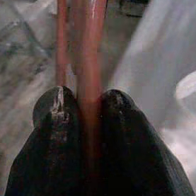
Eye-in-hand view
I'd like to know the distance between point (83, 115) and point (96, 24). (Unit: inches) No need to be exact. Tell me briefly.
In the real scene, point (83, 115) and point (96, 24) are separated by 1 inch, point to point.
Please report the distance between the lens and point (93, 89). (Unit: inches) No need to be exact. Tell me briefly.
Measured from the camera, point (93, 89) is 3 inches away.
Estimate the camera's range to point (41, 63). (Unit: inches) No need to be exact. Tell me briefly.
In this image, the depth of point (41, 63) is roughly 41 inches.
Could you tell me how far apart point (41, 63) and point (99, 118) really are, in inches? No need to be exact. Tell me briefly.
The segment joining point (41, 63) and point (99, 118) has a length of 39 inches.
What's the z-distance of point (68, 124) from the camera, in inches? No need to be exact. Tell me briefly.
The depth of point (68, 124) is 3 inches.
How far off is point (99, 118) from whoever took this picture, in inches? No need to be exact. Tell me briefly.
The camera sees point (99, 118) at a depth of 3 inches.
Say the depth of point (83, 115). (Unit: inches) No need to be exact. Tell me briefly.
The depth of point (83, 115) is 3 inches.
